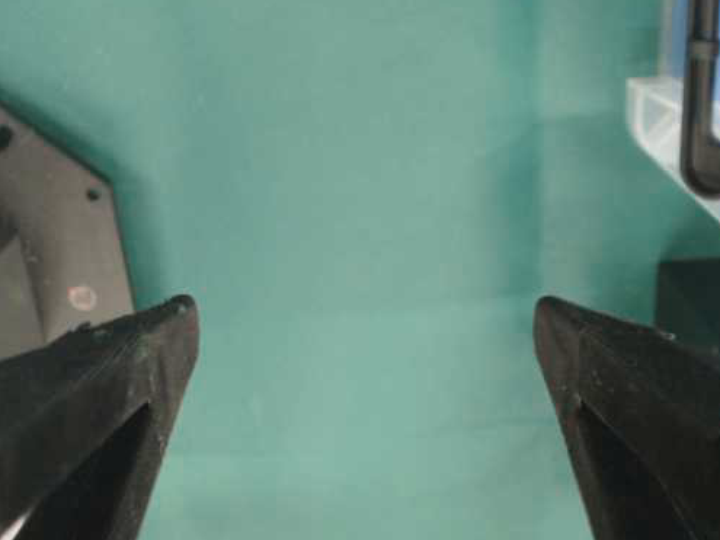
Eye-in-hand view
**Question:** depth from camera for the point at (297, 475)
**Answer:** 443 millimetres

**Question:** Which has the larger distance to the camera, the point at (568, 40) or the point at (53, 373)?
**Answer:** the point at (568, 40)

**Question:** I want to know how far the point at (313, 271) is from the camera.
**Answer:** 403 millimetres

